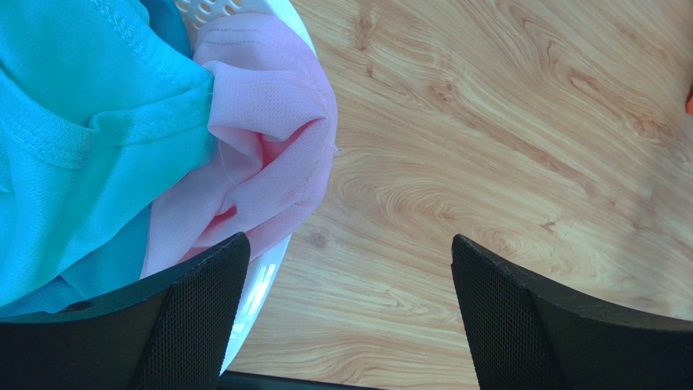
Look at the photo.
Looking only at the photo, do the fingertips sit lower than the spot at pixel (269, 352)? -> No.
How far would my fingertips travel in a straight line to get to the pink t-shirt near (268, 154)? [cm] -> Close to 5.8 cm.
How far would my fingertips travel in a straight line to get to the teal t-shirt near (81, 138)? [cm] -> Close to 10.2 cm.
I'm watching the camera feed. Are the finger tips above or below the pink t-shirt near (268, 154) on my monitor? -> The finger tips appear below the pink t-shirt near (268, 154) in the photo.
